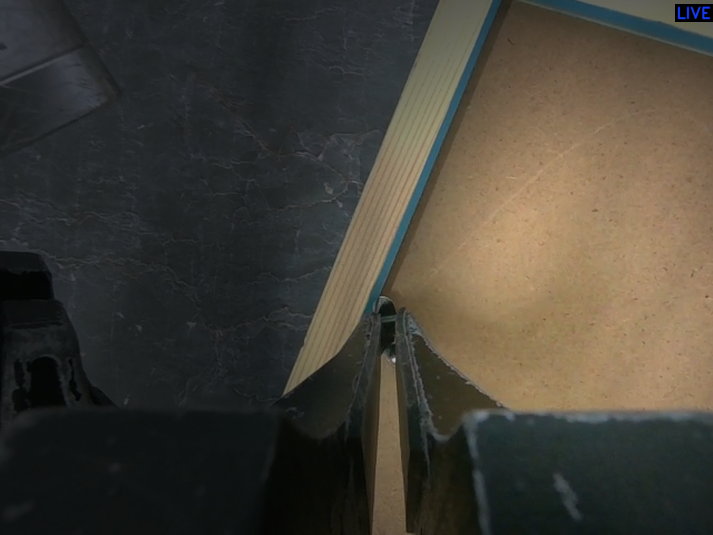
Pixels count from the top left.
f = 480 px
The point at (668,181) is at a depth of 5 inches.
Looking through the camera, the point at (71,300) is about 9 inches away.
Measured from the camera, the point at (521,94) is 6 inches away.
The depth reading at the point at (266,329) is 7 inches.
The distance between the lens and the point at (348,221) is 7 inches.
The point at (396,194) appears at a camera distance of 6 inches.
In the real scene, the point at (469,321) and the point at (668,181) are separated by 3 inches, point to point.
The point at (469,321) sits 6 inches from the camera.
